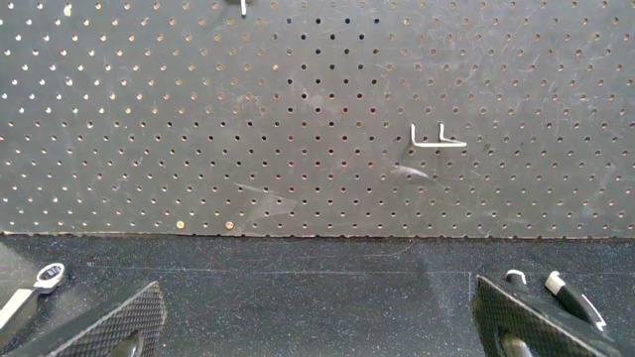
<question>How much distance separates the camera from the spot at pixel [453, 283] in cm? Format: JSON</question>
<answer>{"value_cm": 28.9}</answer>
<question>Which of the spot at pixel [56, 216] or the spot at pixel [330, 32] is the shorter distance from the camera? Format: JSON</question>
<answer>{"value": "spot at pixel [330, 32]"}</answer>
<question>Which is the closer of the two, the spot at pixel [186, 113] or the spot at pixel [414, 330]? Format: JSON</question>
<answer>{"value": "spot at pixel [414, 330]"}</answer>
